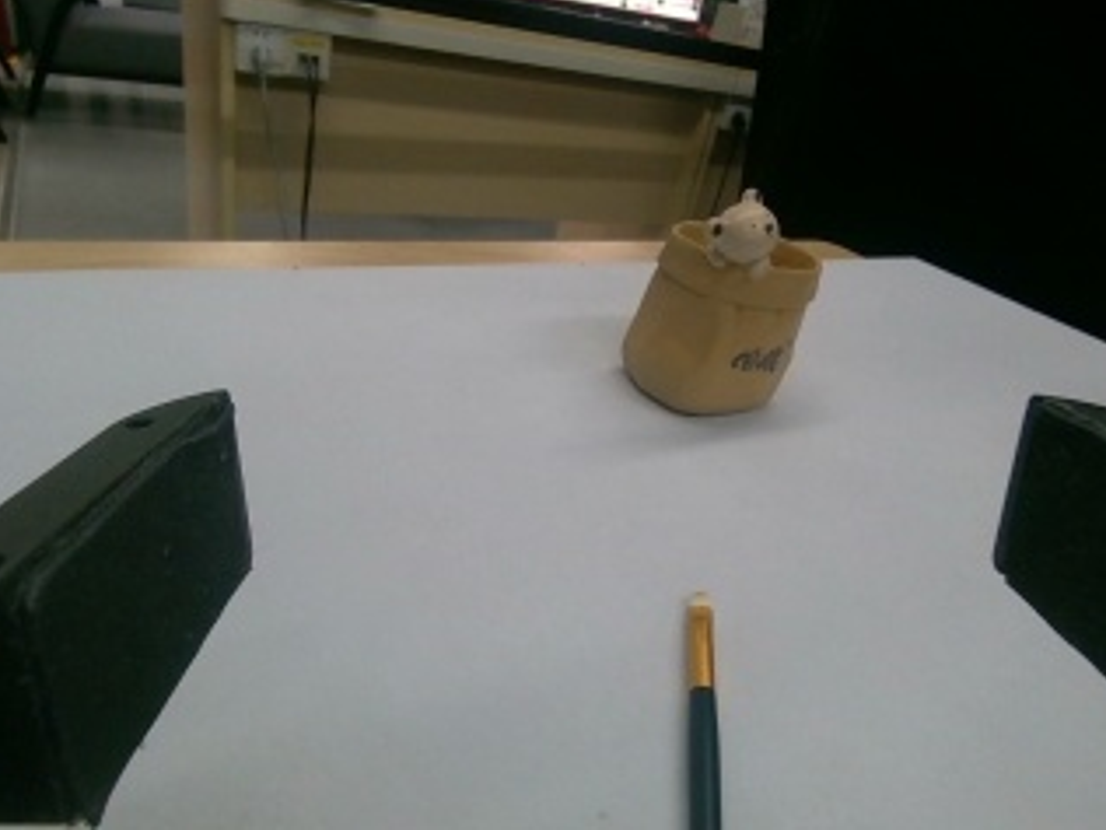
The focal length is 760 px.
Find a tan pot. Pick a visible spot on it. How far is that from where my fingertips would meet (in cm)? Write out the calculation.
Where the fingertips would meet: at (610, 423), depth ≈ 11.2 cm
Tan pot: at (708, 337), depth ≈ 35.0 cm
Ahead = object depth - fingertip depth = 35.0 - 11.2 = 23.8 cm
Right of the fingertips ≈ 6.7 cm
Down from the fingertips ≈ -3.5 cm
Total distance = sqrt(ahead^2 + right^2 + down^2) = sqrt(23.8^2 + 6.7^2 + (-3.5)^2) = 25.0 cm
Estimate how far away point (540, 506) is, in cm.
28.8
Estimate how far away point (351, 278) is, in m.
0.44
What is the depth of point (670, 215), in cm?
203.9
